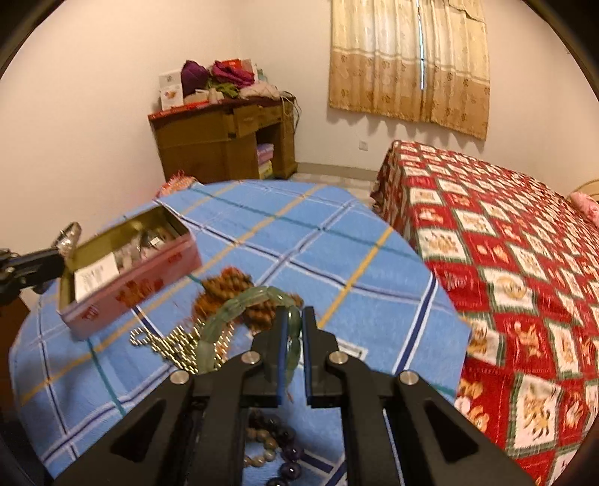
**The point at (403, 198) is how far from the camera? Reply in plain English.**
The point at (403, 198) has a depth from the camera of 59.8 cm.

**The point at (300, 80) is how far from the camera? Reply in plain English.**
The point at (300, 80) has a depth from the camera of 167.7 cm.

**The point at (453, 190) is how far from the camera? Reply in plain English.**
The point at (453, 190) has a depth from the camera of 46.4 cm.

**The point at (105, 294) is how far from the camera? Reply in plain English.**
The point at (105, 294) has a depth from the camera of 18.3 cm.

**The point at (219, 100) is how far from the camera? Reply in plain English.**
The point at (219, 100) has a depth from the camera of 114.5 cm.

**The point at (389, 151) is how far from the camera? Reply in plain English.**
The point at (389, 151) has a depth from the camera of 117.5 cm.

**the depth at the point at (403, 348)? Reply in plain English.**
Looking through the camera, the point at (403, 348) is about 15.3 cm away.

**Tell me the distance between the point at (453, 190) and the point at (389, 151). Reply in plain English.**
Straight-line distance, the point at (453, 190) to the point at (389, 151): 85.5 cm.

